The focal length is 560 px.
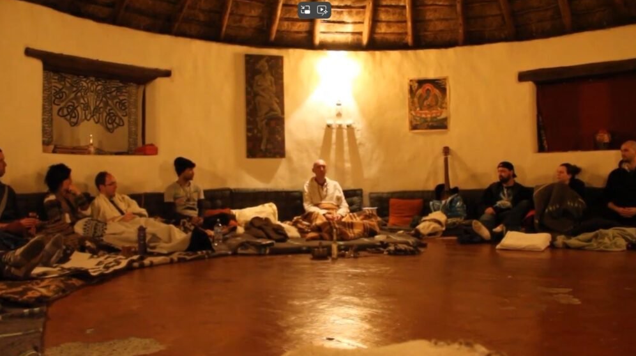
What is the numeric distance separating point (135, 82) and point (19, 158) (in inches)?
70.8

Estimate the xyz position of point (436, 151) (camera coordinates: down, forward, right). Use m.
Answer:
(-0.36, 7.65, 1.62)

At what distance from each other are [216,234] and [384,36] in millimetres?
3855

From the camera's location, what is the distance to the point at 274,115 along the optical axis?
24.1ft

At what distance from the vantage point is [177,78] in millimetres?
6875

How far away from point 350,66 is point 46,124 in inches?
155

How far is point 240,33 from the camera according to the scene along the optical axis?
24.1ft

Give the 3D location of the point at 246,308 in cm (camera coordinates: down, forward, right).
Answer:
(73, 311, -40)

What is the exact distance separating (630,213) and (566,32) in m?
2.63

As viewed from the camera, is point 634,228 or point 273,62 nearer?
point 634,228

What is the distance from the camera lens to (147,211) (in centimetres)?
616

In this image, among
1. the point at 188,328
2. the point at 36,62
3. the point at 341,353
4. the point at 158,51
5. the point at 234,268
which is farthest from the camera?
the point at 158,51

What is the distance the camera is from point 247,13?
23.6 ft

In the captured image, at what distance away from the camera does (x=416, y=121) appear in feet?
25.2

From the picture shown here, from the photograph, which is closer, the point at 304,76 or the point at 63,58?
the point at 63,58

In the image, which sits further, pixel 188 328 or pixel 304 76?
pixel 304 76

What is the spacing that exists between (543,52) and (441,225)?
2698mm

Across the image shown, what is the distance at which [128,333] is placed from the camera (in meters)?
2.63

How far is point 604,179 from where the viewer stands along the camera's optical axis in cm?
658

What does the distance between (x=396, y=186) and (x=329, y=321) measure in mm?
5074

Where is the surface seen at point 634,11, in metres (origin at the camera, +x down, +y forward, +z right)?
(-1.92, 6.46, 3.66)

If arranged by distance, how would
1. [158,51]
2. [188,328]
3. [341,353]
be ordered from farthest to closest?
[158,51] > [188,328] > [341,353]

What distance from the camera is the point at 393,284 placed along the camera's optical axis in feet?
12.1
